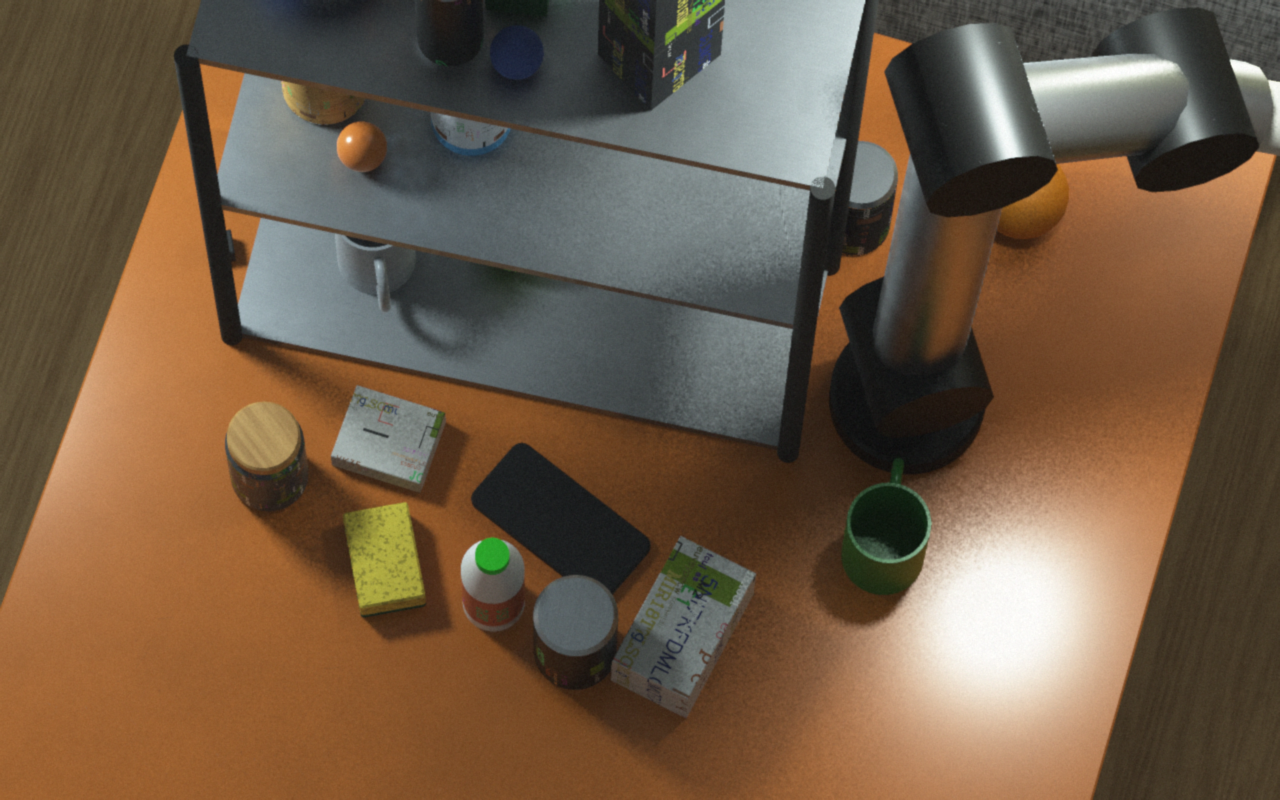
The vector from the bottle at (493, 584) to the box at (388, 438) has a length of 0.21 meters.
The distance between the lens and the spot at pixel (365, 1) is 4.12 meters.
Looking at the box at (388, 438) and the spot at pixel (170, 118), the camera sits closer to the box at (388, 438).
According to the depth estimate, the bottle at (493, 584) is 4.50 meters from the camera.
